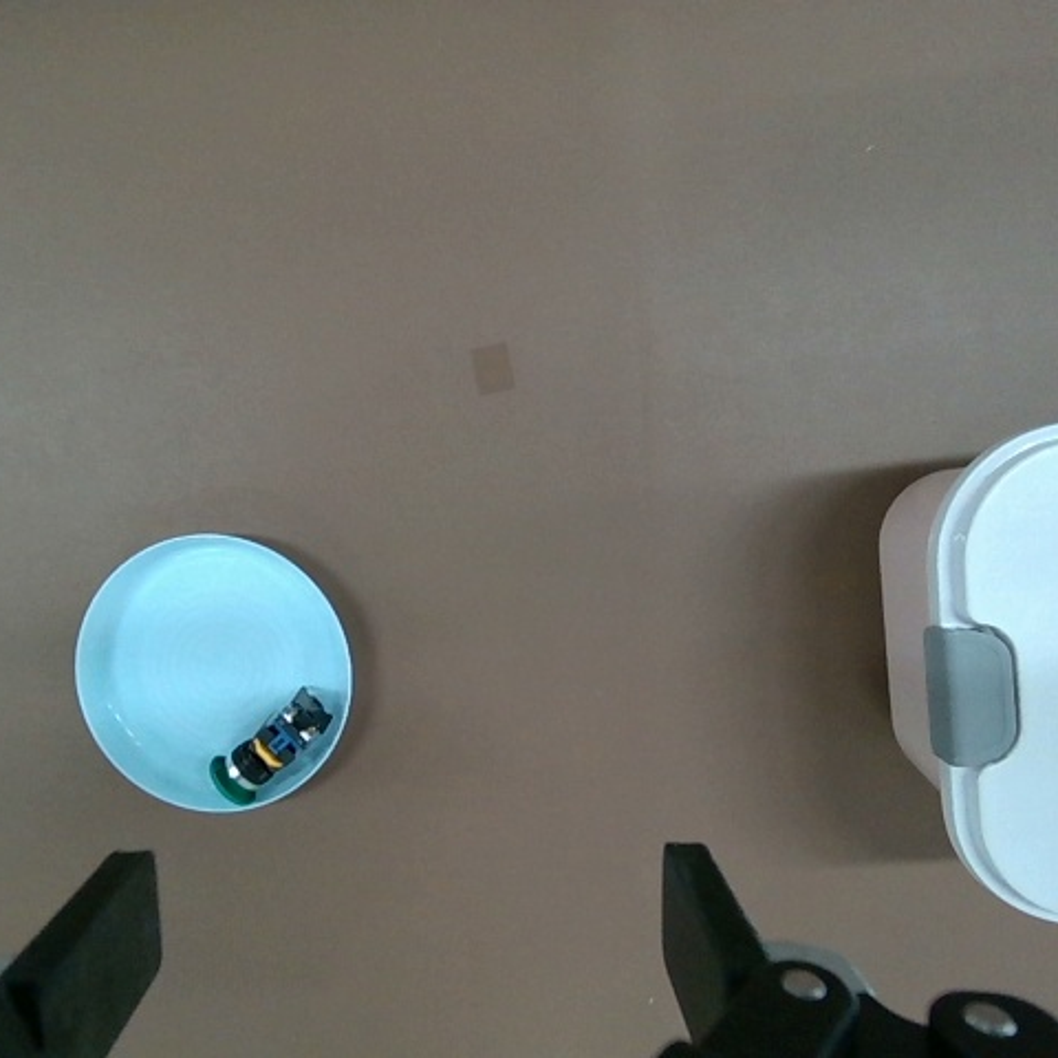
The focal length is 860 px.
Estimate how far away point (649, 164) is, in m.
0.53
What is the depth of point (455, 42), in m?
0.53
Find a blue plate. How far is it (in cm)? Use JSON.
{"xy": [206, 629], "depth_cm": 57.0}
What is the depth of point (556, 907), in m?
0.57
